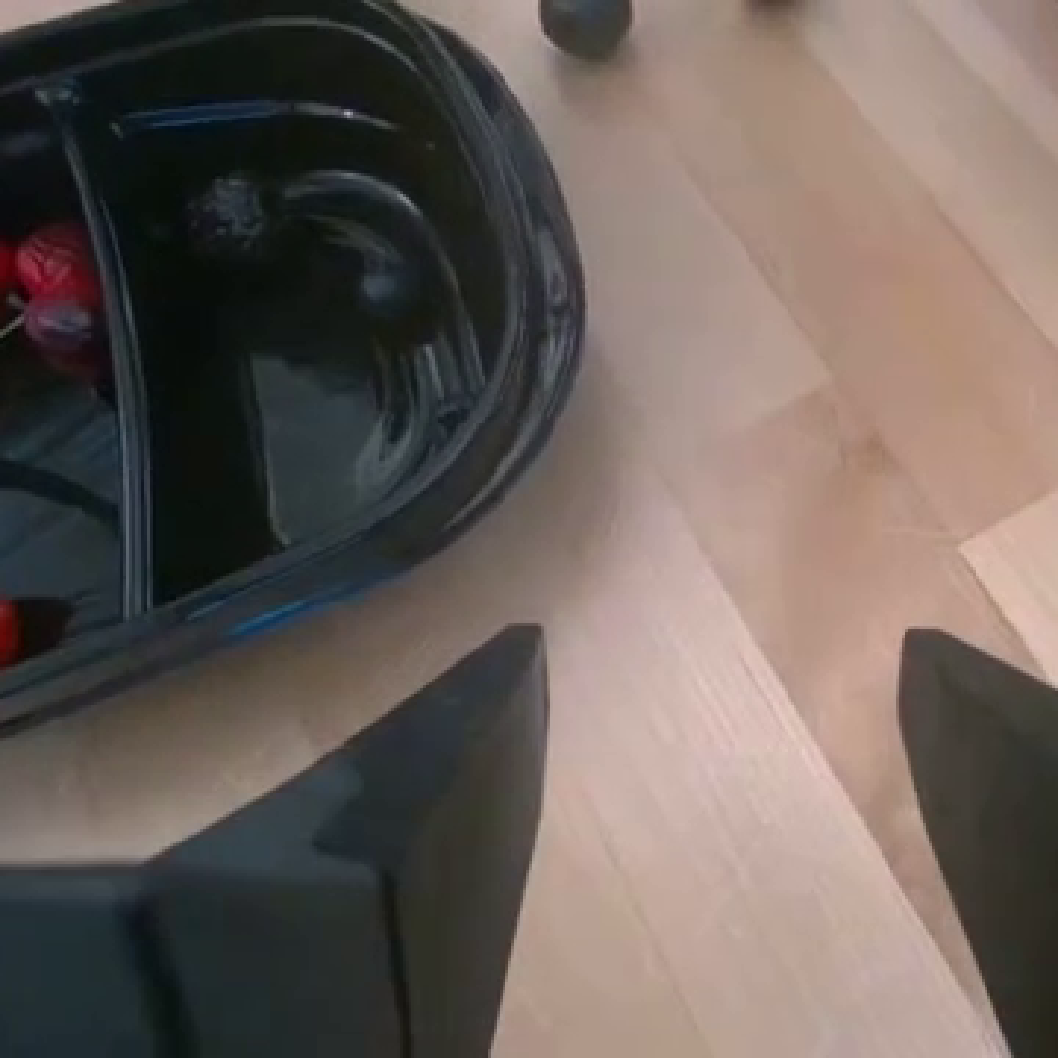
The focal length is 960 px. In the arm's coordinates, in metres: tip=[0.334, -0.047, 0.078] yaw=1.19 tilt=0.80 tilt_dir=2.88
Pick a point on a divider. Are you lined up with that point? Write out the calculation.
Divider: at (127, 398)
Where the gripper would land, going straight down: (753, 811)
Offset right in the image ≈ -0.122 m
Offset up in the image ≈ 0.076 m
Image right, in the arm's axes = (cos(yaw), sin(yaw)) = (cos(1.19), sin(1.19)) = (0.372, 0.928)
Image up, in the arm's axes = (-sin(yaw), cos(yaw)) = (-0.928, 0.372)
Move = offset right * image right + offset up * image up = -0.122 * (0.372, 0.928) + 0.076 * (-0.928, 0.372) = (-0.116, -0.085) m
New position = tip + move = (0.334, -0.047) + (-0.116, -0.085) = (0.218, -0.132) m
Distance to move = sqrt((-0.116)^2 + (-0.085)^2) = 0.144 m
Lined up (within 0.02 m)? 0.144 >= 0.02, so no
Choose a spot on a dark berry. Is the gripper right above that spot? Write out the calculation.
Dark berry: at (233, 216)
Where the gripper would land, going straight down: (753, 811)
Offset right in the image ≈ -0.120 m
Offset up in the image ≈ 0.137 m
Image right, in the arm's axes = (cos(yaw), sin(yaw)) = (cos(1.19), sin(1.19)) = (0.372, 0.928)
Image up, in the arm's axes = (-sin(yaw), cos(yaw)) = (-0.928, 0.372)
Move = offset right * image right + offset up * image up = -0.120 * (0.372, 0.928) + 0.137 * (-0.928, 0.372) = (-0.172, -0.060) m
New position = tip + move = (0.334, -0.047) + (-0.172, -0.060) = (0.162, -0.107) m
Distance to move = sqrt((-0.172)^2 + (-0.060)^2) = 0.182 m
Lined up (within 0.02 m)? 0.182 >= 0.02, so no
